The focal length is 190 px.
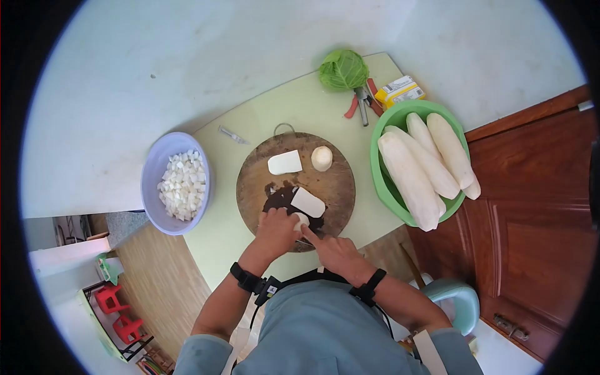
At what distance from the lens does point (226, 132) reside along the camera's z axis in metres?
0.562

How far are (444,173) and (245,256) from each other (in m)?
0.476

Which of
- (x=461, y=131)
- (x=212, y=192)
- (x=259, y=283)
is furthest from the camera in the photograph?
(x=212, y=192)

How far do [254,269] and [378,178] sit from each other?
1.107 feet

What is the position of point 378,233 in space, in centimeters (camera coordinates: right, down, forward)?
(20.0, 14.8, 55.6)

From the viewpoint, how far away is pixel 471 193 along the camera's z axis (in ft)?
1.254

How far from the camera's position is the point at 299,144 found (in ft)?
1.719

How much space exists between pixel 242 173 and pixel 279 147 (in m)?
0.128

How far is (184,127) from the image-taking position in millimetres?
503

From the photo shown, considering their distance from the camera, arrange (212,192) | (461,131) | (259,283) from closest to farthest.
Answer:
1. (259,283)
2. (461,131)
3. (212,192)

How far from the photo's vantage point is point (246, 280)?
1.026 feet

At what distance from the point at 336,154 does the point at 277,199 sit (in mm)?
204

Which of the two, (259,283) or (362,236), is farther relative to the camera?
(362,236)

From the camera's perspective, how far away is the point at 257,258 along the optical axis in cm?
32.5

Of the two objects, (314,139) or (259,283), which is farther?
(314,139)

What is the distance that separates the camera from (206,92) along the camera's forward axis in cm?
42.7

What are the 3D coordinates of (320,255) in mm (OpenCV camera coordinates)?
(18, 162, 423)

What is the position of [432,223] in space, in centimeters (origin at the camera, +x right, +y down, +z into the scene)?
(27.4, 8.8, 37.7)

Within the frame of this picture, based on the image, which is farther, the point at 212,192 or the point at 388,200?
the point at 212,192

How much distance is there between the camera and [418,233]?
107.0 centimetres

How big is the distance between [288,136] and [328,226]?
0.900 feet

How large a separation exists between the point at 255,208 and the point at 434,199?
460 millimetres

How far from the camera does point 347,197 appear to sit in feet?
1.710
